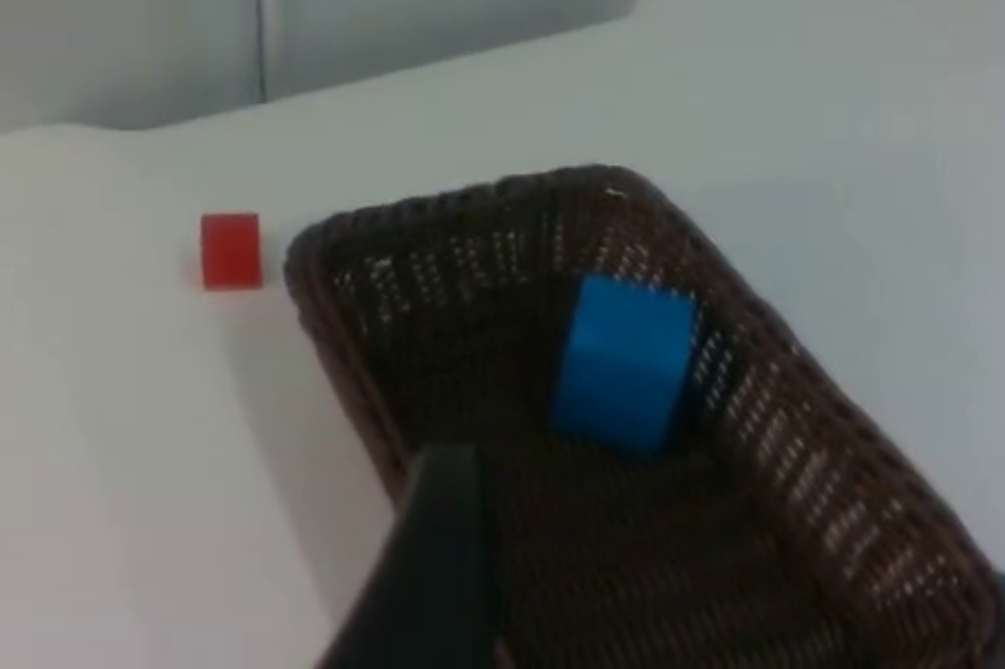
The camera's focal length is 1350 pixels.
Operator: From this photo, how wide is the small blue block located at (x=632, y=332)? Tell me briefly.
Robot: About 0.050 meters.
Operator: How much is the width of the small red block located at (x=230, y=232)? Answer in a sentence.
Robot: I'd say 0.028 meters.
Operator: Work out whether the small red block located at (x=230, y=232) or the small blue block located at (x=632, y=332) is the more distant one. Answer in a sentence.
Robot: The small red block is farther.
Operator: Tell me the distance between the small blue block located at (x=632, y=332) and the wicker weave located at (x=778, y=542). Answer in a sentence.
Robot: It's about 0.101 meters.
